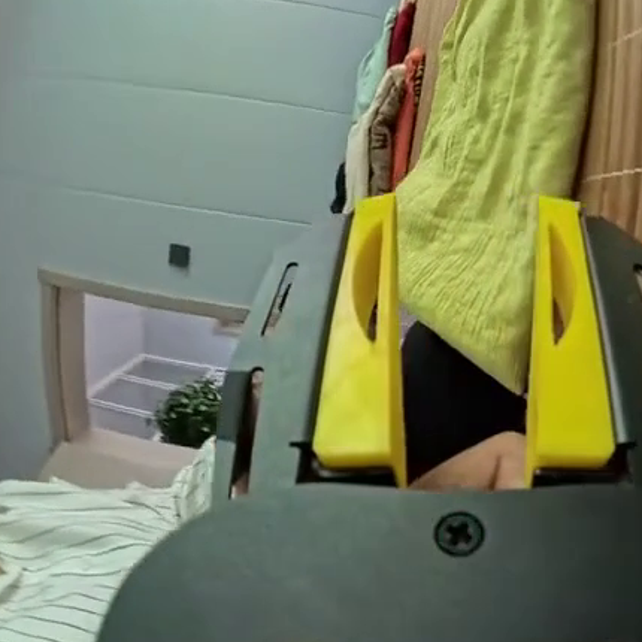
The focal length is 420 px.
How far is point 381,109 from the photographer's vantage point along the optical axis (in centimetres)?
72.7

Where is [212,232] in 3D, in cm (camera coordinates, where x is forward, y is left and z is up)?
(204.9, 54.3, 40.6)

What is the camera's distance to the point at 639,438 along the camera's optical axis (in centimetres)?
5.4

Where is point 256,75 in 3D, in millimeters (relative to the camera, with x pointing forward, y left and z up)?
(1874, 395, 1166)

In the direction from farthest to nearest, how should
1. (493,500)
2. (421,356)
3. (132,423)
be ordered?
(132,423) > (421,356) > (493,500)

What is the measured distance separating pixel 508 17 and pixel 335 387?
11.98 inches

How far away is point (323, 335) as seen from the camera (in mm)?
85

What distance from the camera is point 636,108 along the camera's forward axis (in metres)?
0.130

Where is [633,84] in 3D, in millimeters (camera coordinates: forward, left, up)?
(130, -138, 106)

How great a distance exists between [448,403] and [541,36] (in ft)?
1.314

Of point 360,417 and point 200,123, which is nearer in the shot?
point 360,417

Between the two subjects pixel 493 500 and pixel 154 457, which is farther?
pixel 154 457

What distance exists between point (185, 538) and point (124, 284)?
7.526 feet

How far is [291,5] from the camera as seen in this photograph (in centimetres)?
178.3

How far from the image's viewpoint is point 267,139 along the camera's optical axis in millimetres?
1945

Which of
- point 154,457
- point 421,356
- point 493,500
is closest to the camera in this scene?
point 493,500

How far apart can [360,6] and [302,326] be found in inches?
91.16

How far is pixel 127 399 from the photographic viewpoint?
410.4cm

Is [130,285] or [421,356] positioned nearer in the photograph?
[421,356]

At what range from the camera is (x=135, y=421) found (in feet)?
12.499

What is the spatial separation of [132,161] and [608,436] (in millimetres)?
2326

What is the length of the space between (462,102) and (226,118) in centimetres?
188.5

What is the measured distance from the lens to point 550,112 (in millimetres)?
180
